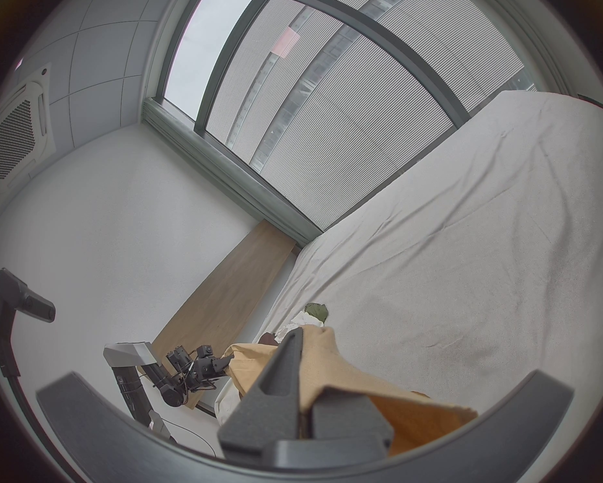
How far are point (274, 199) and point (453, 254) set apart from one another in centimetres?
129.3

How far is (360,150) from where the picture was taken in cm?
103.8

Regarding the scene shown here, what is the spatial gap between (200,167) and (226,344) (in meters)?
1.54

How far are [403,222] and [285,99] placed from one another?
1.15 m

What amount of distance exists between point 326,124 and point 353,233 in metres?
0.78

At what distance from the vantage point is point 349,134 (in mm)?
1001

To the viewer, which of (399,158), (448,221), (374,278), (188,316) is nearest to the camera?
(448,221)

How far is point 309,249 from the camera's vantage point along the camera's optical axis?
138.2 centimetres

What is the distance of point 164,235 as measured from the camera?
1.03m

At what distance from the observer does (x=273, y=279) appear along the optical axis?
4.231 feet

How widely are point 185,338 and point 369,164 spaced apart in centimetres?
162.1

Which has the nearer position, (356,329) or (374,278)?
(356,329)

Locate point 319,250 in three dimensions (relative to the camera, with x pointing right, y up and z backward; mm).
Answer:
(126, -67, -1182)

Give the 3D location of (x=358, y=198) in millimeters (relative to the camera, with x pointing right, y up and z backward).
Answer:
(439, 332, -1243)

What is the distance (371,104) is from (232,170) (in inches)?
46.11

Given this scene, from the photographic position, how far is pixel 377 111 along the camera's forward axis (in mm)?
849

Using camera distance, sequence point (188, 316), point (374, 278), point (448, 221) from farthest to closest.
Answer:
point (188, 316), point (374, 278), point (448, 221)

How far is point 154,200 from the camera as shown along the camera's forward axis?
3.529ft

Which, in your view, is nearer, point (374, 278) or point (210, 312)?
point (374, 278)

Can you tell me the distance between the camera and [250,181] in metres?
1.35

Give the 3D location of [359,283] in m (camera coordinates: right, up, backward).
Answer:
(0.204, -0.148, -0.564)

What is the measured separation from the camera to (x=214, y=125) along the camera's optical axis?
129.6 cm

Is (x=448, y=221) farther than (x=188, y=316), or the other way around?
(x=188, y=316)
